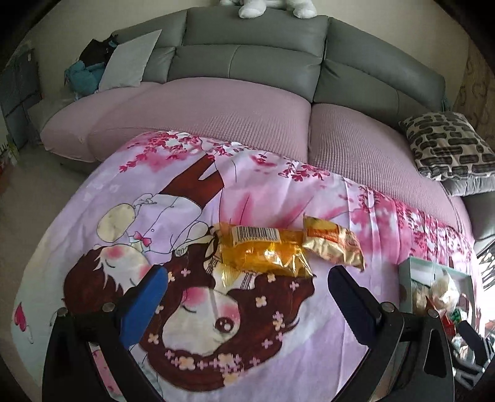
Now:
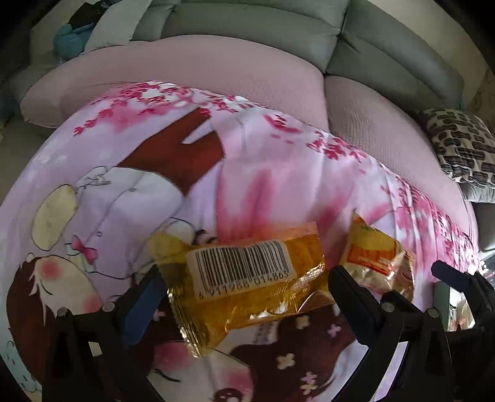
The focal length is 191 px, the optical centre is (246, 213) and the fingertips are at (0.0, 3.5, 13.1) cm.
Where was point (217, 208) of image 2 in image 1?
[219, 214]
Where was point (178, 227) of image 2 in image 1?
[199, 225]
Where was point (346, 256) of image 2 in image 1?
[306, 235]
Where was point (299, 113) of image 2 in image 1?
[281, 147]
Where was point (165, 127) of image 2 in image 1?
[187, 168]
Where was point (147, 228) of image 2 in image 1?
[182, 226]
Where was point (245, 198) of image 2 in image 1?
[236, 209]
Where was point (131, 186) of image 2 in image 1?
[171, 205]
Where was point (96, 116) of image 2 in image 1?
[135, 158]
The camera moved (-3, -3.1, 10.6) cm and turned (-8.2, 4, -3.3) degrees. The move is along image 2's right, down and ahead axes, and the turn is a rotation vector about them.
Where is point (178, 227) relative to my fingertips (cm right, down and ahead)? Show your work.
Match in image 1: (199, 225)
Lens distortion: small
Corrected for the turn = (199, 225) rotated by (8.2, -4, 3.3) degrees = (185, 194)
Disparity in y = 194 - 227 = -33 px
Pixels from centre = 194 - 213 = -19 px
Depth = (focal length * move down - pixels from centre * move ahead) / disparity = (191 * (-3.1) - (-19) * 10.6) / (-33) = (-592.1 - (-201.4)) / (-33) = -390.7 / (-33) = 11.8 cm
Right of the camera: about -4.4 cm
Down from the camera: about 0.9 cm
Offset = (right, down, depth) - fingertips = (-4.4, 0.9, 11.8) - (0.0, 3.5, 13.1) = (-4.4, -2.6, -1.3) cm
Is that point where the fingertips would close? no
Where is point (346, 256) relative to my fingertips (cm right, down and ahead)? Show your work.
Match in image 1: (306, 235)
Lens distortion: too large to triangulate
Depth: about 11.7 cm
Right of the camera: about 6.9 cm
Down from the camera: about 3.0 cm
Offset = (right, down, depth) - fingertips = (6.9, 3.0, 11.7) - (0.0, 3.5, 13.1) = (6.9, -0.5, -1.4) cm
Is that point where the fingertips would close? no
